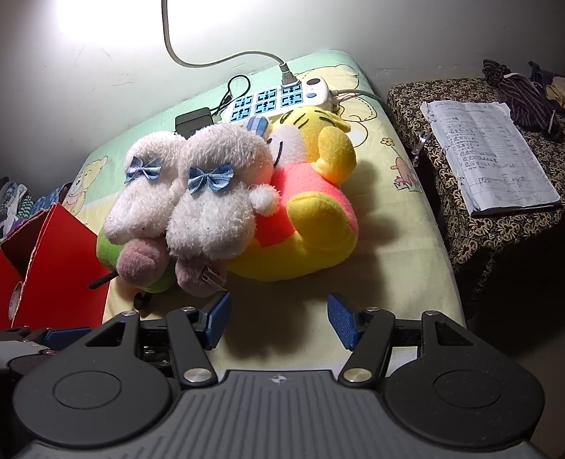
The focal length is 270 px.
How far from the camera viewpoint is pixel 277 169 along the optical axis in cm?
23.3

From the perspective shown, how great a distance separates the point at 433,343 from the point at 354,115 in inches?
13.89

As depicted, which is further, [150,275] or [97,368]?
[150,275]

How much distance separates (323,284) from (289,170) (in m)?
0.103

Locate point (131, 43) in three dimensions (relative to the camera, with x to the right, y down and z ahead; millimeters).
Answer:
(-339, -421, 435)

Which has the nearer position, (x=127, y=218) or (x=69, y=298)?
(x=127, y=218)

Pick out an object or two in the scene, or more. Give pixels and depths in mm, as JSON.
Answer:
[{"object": "red box", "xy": [60, 263], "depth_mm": 250}, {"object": "white power strip", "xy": [276, 99], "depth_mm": 378}, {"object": "yellow bear", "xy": [316, 226], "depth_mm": 173}]

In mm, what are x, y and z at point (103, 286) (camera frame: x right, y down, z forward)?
(-250, 80, 315)

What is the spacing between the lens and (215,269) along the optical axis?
190 millimetres

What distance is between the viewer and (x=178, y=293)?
0.920 ft

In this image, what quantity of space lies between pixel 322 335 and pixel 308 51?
0.564 meters

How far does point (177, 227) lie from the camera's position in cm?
18.2

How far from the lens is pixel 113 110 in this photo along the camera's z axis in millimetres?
571

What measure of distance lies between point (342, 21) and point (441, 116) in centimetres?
28.9

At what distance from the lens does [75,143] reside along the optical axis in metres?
0.632

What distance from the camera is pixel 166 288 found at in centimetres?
26.6

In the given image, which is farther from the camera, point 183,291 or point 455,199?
point 455,199

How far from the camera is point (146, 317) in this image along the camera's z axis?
275 millimetres
